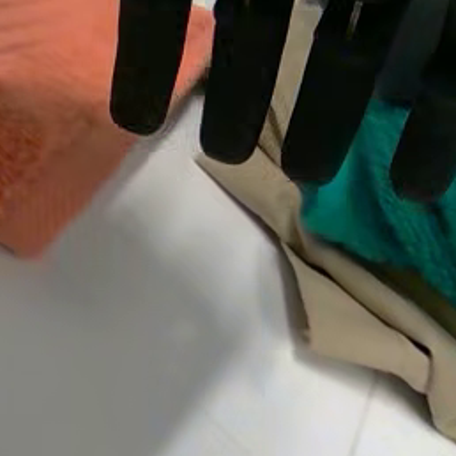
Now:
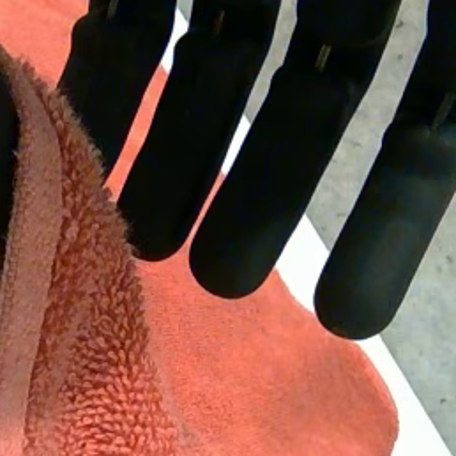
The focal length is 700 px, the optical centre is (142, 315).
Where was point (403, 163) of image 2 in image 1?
moved
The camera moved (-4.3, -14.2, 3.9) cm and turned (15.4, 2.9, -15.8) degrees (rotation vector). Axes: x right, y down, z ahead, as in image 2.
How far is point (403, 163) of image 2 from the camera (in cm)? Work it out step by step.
In image 1: it moved, so can't triangulate
Depth ≈ 11.9 cm
